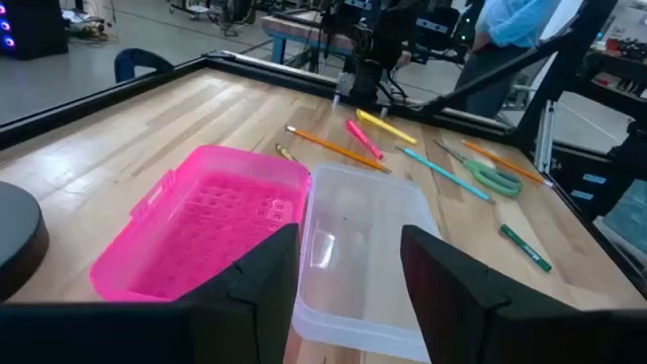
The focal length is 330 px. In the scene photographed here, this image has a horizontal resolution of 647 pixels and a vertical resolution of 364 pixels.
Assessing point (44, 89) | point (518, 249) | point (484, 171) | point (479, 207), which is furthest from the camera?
point (44, 89)

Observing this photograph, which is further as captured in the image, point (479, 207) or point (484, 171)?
point (484, 171)

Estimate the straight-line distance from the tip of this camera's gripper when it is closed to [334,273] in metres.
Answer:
0.21

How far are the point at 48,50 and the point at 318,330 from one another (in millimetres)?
3940

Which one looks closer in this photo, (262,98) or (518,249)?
(518,249)

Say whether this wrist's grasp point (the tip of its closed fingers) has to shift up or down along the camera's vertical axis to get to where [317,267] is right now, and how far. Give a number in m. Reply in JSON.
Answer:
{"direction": "down", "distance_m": 0.059}

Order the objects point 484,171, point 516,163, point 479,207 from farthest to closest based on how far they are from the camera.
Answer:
point 516,163 → point 484,171 → point 479,207

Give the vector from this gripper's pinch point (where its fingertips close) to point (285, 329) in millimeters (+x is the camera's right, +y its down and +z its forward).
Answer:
(-20, 18, -25)

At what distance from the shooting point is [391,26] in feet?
1.69

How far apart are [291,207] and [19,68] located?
343.4cm

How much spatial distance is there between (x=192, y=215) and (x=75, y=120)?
0.26 metres

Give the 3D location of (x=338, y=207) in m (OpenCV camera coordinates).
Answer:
(0.015, 0.028, 0.397)

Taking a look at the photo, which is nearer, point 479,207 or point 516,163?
point 479,207

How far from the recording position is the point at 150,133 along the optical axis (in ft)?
1.49

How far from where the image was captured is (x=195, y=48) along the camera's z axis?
381.0 centimetres

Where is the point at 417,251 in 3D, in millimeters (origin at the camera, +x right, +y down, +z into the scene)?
(25, 19, 91)

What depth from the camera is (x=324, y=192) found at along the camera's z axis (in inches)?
16.16

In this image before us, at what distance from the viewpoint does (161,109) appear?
0.53m

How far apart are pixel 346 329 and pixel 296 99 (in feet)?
1.81

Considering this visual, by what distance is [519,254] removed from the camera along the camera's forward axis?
391mm

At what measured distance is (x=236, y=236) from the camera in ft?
1.05

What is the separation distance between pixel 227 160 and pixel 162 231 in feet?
0.40

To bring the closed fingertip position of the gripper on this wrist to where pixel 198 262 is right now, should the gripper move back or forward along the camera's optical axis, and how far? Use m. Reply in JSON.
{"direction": "forward", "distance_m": 0.174}

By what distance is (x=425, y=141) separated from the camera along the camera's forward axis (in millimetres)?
647

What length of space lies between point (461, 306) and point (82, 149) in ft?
1.52

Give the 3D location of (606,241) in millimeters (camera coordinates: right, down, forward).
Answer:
(389, 78, 450)

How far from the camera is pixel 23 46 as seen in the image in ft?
9.05
